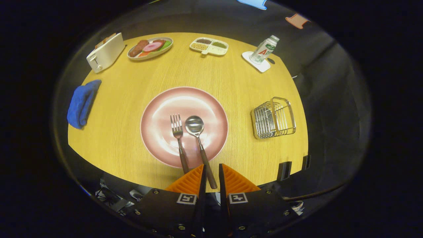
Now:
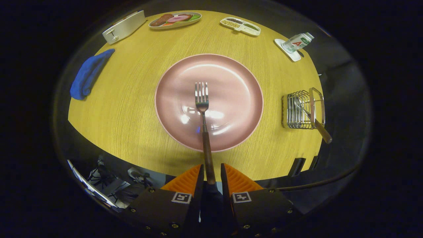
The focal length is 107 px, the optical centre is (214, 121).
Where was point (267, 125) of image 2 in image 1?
[239, 140]
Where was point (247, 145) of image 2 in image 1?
[223, 160]
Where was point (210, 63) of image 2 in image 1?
[179, 95]
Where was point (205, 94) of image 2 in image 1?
[179, 125]
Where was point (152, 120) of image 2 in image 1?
[142, 147]
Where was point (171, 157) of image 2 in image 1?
[161, 175]
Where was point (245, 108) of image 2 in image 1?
[214, 130]
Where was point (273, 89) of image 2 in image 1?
[241, 106]
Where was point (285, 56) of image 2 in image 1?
[253, 69]
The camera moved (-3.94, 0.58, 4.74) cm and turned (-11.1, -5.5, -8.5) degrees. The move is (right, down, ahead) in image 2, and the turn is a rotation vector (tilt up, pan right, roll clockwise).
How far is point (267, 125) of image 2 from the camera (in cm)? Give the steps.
Match in image 1: (239, 140)
Lens distortion: too large to triangulate
Estimated depth ~ 24.0 cm
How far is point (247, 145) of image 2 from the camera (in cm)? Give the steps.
Match in image 1: (223, 160)
Lens distortion: too large to triangulate
Estimated depth ~ 22.9 cm
